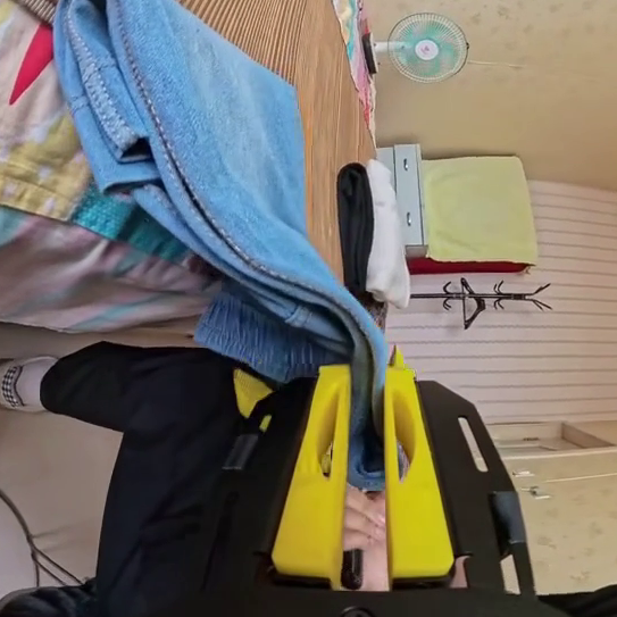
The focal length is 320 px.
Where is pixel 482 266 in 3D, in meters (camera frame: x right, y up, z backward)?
(1.429, 0.404, -2.443)

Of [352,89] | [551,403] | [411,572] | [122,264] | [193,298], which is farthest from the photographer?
[551,403]

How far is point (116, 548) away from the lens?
0.850ft

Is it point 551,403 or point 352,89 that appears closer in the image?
point 352,89

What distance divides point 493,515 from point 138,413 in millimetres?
419

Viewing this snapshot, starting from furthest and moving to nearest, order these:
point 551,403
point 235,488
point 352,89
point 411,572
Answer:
1. point 551,403
2. point 352,89
3. point 235,488
4. point 411,572

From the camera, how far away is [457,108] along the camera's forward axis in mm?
2046

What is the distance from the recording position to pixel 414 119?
7.395 feet

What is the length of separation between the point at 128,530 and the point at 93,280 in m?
0.26

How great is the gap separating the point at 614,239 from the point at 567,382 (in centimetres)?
160.4

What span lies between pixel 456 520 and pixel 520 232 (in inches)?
112.90

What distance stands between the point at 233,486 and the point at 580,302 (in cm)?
334.0

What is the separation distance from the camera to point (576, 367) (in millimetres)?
2200

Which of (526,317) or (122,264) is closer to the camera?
(122,264)

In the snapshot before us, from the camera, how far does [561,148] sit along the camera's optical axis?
2.08m

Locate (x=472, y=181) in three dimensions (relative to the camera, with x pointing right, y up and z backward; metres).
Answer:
(1.323, 1.149, -2.435)

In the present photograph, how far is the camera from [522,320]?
242.0cm

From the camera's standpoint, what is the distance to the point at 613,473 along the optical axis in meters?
0.98

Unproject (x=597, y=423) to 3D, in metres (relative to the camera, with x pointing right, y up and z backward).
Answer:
(2.556, -0.920, -1.950)

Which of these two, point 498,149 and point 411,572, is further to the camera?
point 498,149

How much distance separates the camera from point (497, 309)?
249.5 cm

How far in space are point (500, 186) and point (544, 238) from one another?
2.293 feet

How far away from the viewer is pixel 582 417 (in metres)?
2.10
